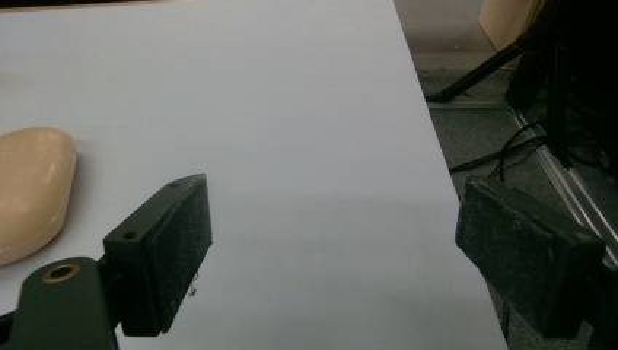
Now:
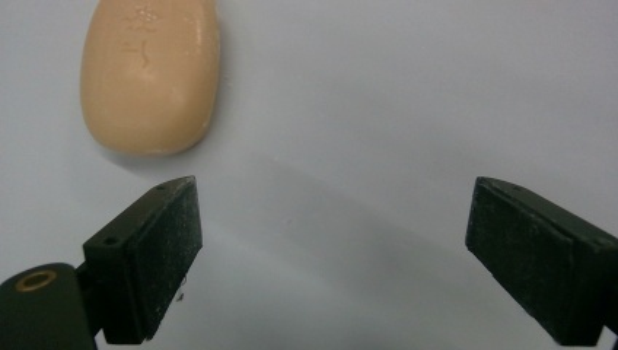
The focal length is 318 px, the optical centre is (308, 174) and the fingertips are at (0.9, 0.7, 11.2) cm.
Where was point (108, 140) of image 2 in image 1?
out of view
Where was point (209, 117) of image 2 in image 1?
[59, 214]
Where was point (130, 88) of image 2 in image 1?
out of view
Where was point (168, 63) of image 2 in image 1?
[15, 179]
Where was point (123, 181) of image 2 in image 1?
out of view
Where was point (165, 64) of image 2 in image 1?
[10, 183]
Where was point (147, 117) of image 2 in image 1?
out of view
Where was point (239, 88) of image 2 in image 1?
[98, 192]
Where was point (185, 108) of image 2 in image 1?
[29, 214]
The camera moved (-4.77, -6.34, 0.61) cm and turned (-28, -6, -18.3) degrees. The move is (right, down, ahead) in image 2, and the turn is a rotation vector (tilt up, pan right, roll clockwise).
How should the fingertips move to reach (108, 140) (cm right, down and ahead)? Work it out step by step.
Same point in image 1: out of view, so can't triangulate
Depth ≈ 12.5 cm
Right of the camera = (x − centre x) × depth / focal length = (108 − 308) × 12.5 / 318 = -7.9 cm
Down from the camera = (y − centre y) × depth / focal length = (140 − 174) × 12.5 / 318 = -1.3 cm
Offset = (right, down, depth) − fingertips = (-7.9, -1.3, 12.5) − (0.9, 0.7, 11.2) = (-8.8, -2.0, 1.3) cm
Between the fingers? no
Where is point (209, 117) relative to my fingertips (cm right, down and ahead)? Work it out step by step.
Same point in image 1: (59, 214)
Lens distortion: small
Without the rotation = (59, 214) rotated by (28, 6, 18.3) degrees = (108, -24)
Shift in y = -24 − 117 = -141 px
Pixels from centre = -24 − 174 = -198 px
Depth = (focal length × move down − pixels from centre × move ahead) / shift = (318 × (-6.34) − (-198) × 0.61) / (-141) = (-2016.12 − (-120.78)) / (-141) = -1895.34 / (-141) = 13.4 cm
Right of the camera = (x − centre x) × depth / focal length = (209 − 308) × 13.4 / 318 = -4.2 cm
Down from the camera = (y − centre y) × depth / focal length = (117 − 174) × 13.4 / 318 = -2.4 cm
Offset = (right, down, depth) − fingertips = (-4.2, -2.4, 13.4) − (0.9, 0.7, 11.2) = (-5.1, -3.1, 2.2) cm
Between the fingers? no
